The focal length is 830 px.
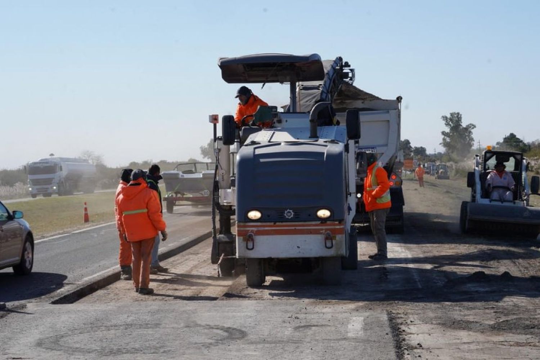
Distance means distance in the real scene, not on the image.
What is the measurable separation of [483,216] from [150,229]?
357 inches

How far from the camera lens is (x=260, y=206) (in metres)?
11.1

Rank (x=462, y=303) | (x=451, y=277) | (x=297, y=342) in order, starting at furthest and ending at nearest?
1. (x=451, y=277)
2. (x=462, y=303)
3. (x=297, y=342)

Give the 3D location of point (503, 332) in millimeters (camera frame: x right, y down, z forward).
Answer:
(2194, 1436, 7777)

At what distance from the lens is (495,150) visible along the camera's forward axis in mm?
20688

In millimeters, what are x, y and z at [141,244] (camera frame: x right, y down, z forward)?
(-1827, 915, 11781)

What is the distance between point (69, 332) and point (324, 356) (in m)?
2.80

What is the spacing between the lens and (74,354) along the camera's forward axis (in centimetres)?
739

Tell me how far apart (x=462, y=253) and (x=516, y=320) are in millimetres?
7131

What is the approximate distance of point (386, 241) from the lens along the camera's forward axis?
57.0 feet

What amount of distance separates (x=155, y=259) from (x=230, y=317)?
17.6ft

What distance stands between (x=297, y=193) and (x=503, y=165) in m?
9.66

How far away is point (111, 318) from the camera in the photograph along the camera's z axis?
8.98 meters

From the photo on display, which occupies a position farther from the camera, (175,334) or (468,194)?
(468,194)

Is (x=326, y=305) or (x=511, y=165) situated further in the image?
(x=511, y=165)

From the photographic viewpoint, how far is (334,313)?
9008 millimetres

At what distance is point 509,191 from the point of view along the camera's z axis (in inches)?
746

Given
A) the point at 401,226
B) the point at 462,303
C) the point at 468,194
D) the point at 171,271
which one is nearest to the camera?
the point at 462,303

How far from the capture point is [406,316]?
867 cm

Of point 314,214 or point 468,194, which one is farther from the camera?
point 468,194

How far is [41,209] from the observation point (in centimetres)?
4353

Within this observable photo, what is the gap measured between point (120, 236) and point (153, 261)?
111cm

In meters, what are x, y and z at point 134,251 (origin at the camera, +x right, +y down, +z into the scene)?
(-1.93, 1.02, 11.80)
